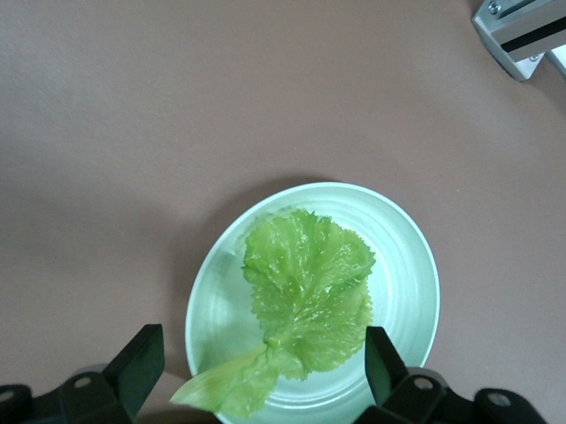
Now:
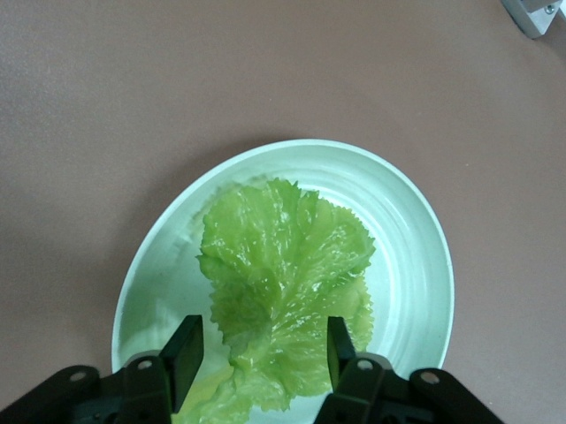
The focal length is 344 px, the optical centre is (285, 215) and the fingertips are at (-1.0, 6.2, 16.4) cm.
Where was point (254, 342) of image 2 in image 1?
[281, 328]
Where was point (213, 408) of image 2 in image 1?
[252, 373]
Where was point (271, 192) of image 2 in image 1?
[295, 220]
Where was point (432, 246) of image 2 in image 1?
[423, 258]
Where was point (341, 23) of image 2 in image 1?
[351, 85]
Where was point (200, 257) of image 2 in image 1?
[243, 268]
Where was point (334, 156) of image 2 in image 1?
[343, 192]
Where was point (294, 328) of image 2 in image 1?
[311, 319]
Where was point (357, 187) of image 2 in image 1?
[362, 213]
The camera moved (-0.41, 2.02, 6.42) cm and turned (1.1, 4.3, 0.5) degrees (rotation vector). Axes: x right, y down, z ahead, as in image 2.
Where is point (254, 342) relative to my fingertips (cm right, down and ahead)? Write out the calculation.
In image 1: (281, 328)
Lens distortion: small
Without the rotation = (281, 328) rotated by (-1.1, -4.3, -0.5) degrees = (256, 336)
Disparity in y = 336 − 342 = -6 px, too small to triangulate
Depth by eye ≈ 15.7 cm
Right of the camera = (x − centre x) × depth ÷ focal length = (254 − 285) × 15.7 ÷ 344 = -1.4 cm
Down from the camera = (y − centre y) × depth ÷ focal length = (342 − 215) × 15.7 ÷ 344 = 5.8 cm
From the fingertips = (right, down, depth) − fingertips = (-1.4, 5.8, 15.7) − (-1.0, 6.2, 16.4) = (-0.4, -0.4, -0.7) cm
Between the fingers? yes
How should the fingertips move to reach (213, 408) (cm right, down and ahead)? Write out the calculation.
In image 1: (252, 373)
Lens distortion: small
Without the rotation = (252, 373) rotated by (-1.1, -4.3, -0.5) degrees = (227, 383)
Disparity in y = 383 − 408 = -25 px
Pixels from centre = 383 − 215 = 168 px
Depth = (focal length × move down − pixels from centre × move ahead) ÷ disparity = (344 × 2.02 − 168 × 6.42) ÷ (-25) = (694.88 − 1078.56) ÷ (-25) = -383.68 ÷ (-25) = 15.3 cm
Right of the camera = (x − centre x) × depth ÷ focal length = (213 − 285) × 15.3 ÷ 344 = -3.2 cm
Down from the camera = (y − centre y) × depth ÷ focal length = (408 − 215) × 15.3 ÷ 344 = 8.6 cm
From the fingertips = (right, down, depth) − fingertips = (-3.2, 8.6, 15.3) − (-1.0, 6.2, 16.4) = (-2.2, 2.4, -1.1) cm
Between the fingers? no
